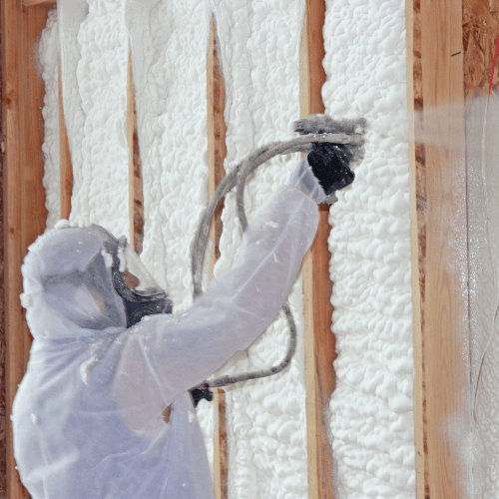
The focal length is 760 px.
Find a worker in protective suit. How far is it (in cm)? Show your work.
Pixel: (143, 366)
Edges: (23, 483), (310, 172)
Span in pixels = sqrt((310 - 23)^2 + (483 - 172)^2) = 423 px
True span: about 93.0 cm
Distance from the camera = focal length * true span / span in pixels = 760 * 93.0 / 423 = 167.1 cm
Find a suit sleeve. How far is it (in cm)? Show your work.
Pixel: (223, 305)
Edges: (127, 405), (316, 206)
Span in pixels = sqrt((316 - 127)^2 + (405 - 206)^2) = 274 px
True span: about 58.8 cm
Distance from the camera = focal length * true span / span in pixels = 760 * 58.8 / 274 = 163.1 cm
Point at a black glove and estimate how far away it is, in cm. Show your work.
Pixel: (331, 166)
Edges: (321, 143), (341, 188)
Span in pixels = sqrt((341 - 321)^2 + (188 - 143)^2) = 49 px
True span: about 10.8 cm
Distance from the camera = focal length * true span / span in pixels = 760 * 10.8 / 49 = 167.5 cm
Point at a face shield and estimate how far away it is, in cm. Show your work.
Pixel: (134, 281)
Edges: (103, 229), (153, 314)
Span in pixels = sqrt((153 - 103)^2 + (314 - 229)^2) = 99 px
True span: about 23.2 cm
Distance from the camera = focal length * true span / span in pixels = 760 * 23.2 / 99 = 178.1 cm
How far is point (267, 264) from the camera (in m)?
1.610
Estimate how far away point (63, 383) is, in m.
1.660
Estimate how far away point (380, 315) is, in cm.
183.3
